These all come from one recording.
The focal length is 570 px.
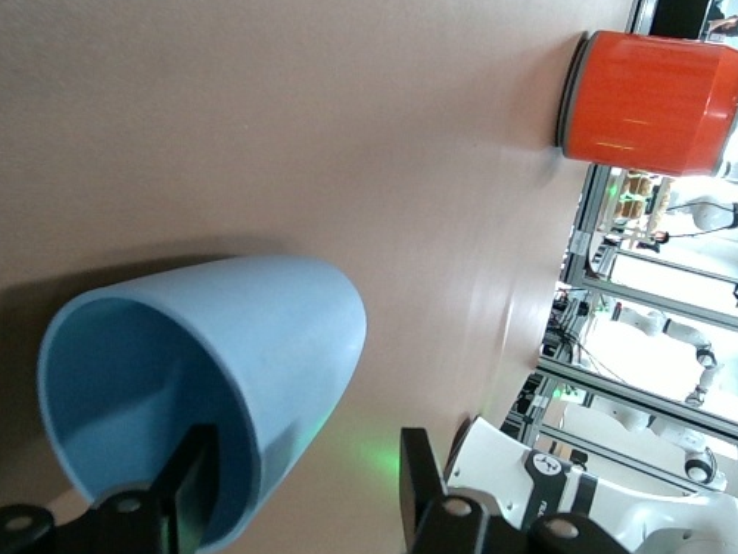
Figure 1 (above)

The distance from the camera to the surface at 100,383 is 171 mm.
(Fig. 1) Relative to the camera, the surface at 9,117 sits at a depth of 135 mm.
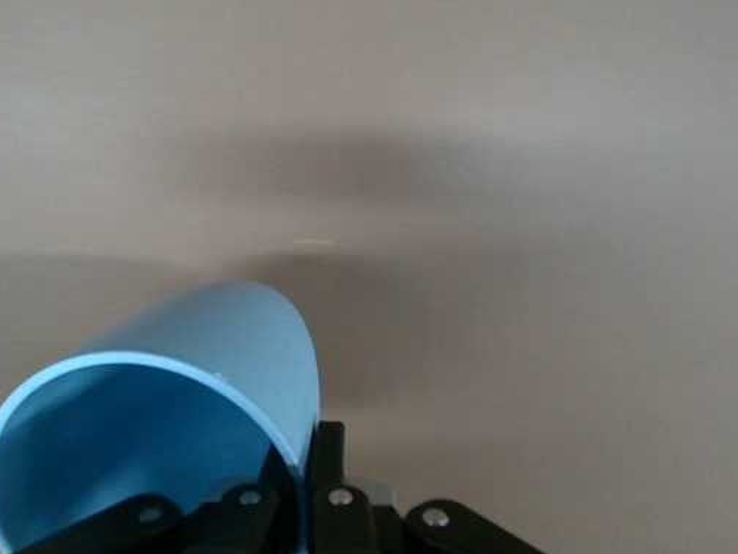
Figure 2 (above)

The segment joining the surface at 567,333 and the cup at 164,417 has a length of 221 mm.
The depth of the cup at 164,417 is 190 mm.
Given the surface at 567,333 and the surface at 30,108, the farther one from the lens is the surface at 567,333.
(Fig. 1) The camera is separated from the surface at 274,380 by 148 mm.
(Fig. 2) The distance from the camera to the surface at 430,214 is 287 mm.
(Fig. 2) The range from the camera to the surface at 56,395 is 145 mm.
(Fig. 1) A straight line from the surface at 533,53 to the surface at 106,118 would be 517 mm long.
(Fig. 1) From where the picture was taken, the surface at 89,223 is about 165 mm away.
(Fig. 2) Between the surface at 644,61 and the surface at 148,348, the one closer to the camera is the surface at 148,348.
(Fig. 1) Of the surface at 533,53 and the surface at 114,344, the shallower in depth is the surface at 114,344.
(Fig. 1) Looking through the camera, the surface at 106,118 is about 160 mm away.
